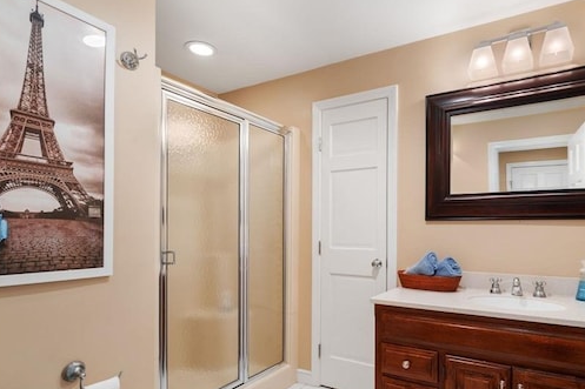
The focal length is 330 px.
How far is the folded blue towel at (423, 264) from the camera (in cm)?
200.2
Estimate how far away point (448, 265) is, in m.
1.97
